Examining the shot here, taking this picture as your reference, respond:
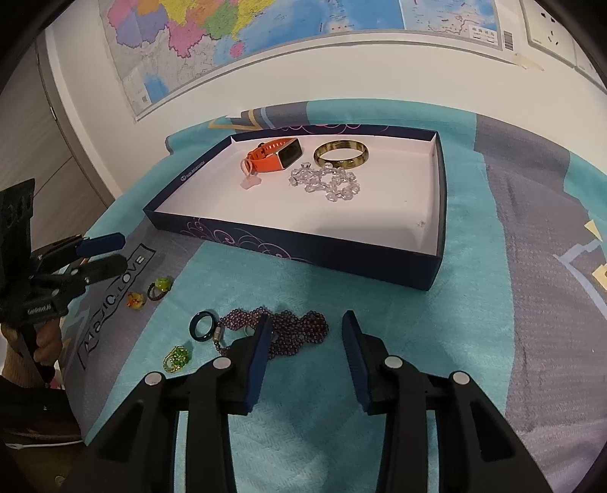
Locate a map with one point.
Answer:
(265, 27)

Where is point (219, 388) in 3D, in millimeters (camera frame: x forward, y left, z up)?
(65, 28, -41)

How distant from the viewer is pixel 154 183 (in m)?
0.365

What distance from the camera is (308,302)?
14.0cm

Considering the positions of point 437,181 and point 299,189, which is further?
point 299,189

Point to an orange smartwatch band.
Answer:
(274, 155)

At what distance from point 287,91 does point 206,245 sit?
297 mm

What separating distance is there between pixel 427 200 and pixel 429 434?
17.2 centimetres

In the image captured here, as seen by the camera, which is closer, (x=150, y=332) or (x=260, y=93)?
(x=150, y=332)

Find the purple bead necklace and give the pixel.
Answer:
(292,332)

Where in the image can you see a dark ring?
(202, 327)

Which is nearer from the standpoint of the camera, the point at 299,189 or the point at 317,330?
the point at 317,330

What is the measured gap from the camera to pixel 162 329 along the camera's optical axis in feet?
0.493

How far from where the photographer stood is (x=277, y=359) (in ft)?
0.397

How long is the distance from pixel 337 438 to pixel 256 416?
0.044 meters

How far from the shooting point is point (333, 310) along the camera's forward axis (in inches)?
5.24

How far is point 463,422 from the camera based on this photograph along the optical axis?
0.043 m

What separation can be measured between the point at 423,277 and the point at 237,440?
0.444ft

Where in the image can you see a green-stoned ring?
(176, 357)

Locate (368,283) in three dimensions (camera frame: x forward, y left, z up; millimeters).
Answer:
(139, -39, -13)

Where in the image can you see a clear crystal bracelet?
(326,182)

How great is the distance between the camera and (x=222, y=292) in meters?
0.160

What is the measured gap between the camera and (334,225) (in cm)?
17.6
